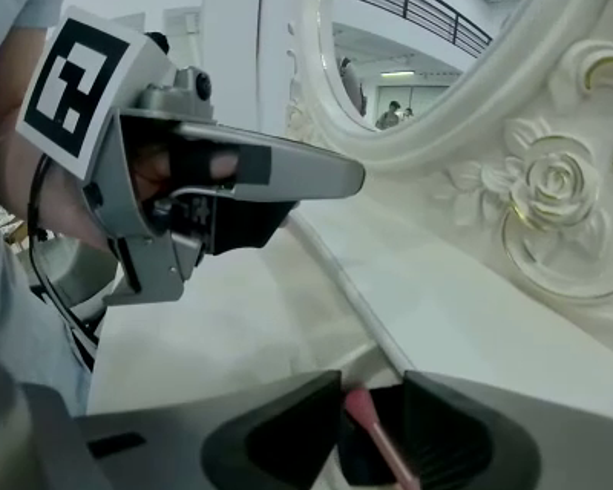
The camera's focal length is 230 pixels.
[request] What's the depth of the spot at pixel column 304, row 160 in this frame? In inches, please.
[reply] 4.5 in
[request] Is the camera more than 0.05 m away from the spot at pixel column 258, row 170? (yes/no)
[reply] Yes
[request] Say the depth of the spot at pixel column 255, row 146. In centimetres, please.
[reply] 10.6 cm
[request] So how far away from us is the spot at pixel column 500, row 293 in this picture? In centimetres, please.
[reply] 14.1 cm
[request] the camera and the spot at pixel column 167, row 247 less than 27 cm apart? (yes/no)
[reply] Yes
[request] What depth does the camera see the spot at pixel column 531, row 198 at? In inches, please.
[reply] 4.2 in
